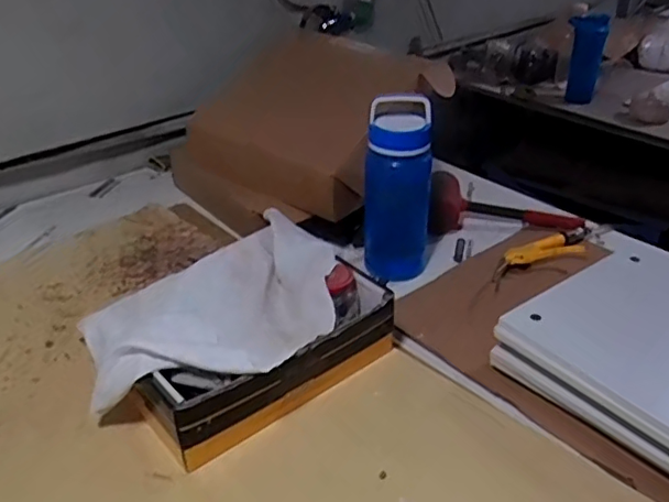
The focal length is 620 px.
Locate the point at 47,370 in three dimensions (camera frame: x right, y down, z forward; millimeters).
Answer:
(-369, 155, 826)

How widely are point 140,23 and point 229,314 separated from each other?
82.8cm

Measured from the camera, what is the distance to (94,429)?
0.746m

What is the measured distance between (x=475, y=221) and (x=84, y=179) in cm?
79.9

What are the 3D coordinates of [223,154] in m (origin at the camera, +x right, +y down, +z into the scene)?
(-0.196, -0.172, 1.119)

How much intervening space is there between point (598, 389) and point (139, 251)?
29.90 inches

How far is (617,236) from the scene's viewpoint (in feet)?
3.718

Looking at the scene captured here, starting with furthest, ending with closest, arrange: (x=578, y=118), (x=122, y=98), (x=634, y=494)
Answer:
(x=578, y=118)
(x=122, y=98)
(x=634, y=494)

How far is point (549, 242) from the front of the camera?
1.058 metres

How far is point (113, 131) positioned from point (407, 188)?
70.4 cm

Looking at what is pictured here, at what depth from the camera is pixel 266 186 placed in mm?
1079

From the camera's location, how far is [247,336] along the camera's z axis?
758mm

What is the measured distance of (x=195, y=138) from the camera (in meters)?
1.160

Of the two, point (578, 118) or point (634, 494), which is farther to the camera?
point (578, 118)

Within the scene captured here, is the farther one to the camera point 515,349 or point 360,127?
point 360,127

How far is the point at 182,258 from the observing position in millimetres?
1043

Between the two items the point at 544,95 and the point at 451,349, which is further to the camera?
the point at 544,95

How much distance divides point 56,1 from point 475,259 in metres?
0.946

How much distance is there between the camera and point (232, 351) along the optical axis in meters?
0.669

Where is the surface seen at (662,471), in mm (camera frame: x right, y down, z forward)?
(360, 242, 653)

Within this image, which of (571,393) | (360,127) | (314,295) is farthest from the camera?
(360,127)

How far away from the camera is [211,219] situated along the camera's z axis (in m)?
1.216

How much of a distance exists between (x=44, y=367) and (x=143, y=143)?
64.2cm
